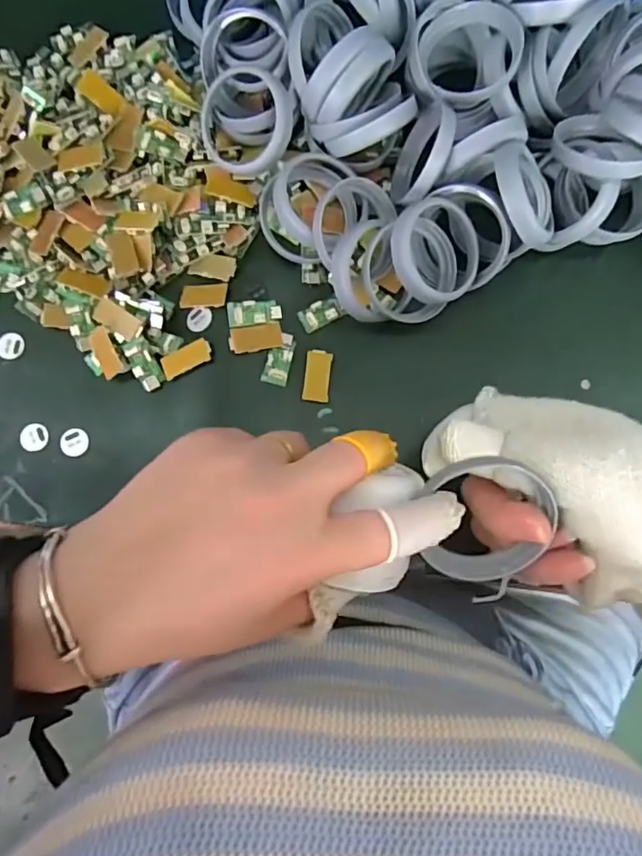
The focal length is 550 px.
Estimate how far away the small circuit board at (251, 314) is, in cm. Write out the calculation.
Opposite edges: (227, 316), (281, 309)
Real size ≈ 3.4 cm
Size in the image = √((281 − 227)² + (316 − 309)²) = 54 px
Depth = focal length × real size ÷ size in the image = 550 × 3.4 ÷ 54 = 34.6 cm
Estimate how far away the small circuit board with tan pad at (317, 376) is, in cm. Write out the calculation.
Opposite edges: (321, 350), (314, 403)
Real size ≈ 3.3 cm
Size in the image = √((321 − 314)² + (403 − 350)²) = 53 px
Depth = focal length × real size ÷ size in the image = 550 × 3.3 ÷ 53 = 34.2 cm
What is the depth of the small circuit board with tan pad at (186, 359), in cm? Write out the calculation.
Opposite edges: (162, 370), (211, 347)
Real size ≈ 3.3 cm
Size in the image = √((211 − 162)² + (370 − 347)²) = 54 px
Depth = focal length × real size ÷ size in the image = 550 × 3.3 ÷ 54 = 33.6 cm
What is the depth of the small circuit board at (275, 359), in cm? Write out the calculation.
Opposite edges: (287, 333), (272, 385)
Real size ≈ 3.3 cm
Size in the image = √((287 − 272)² + (385 − 333)²) = 54 px
Depth = focal length × real size ÷ size in the image = 550 × 3.3 ÷ 54 = 33.6 cm
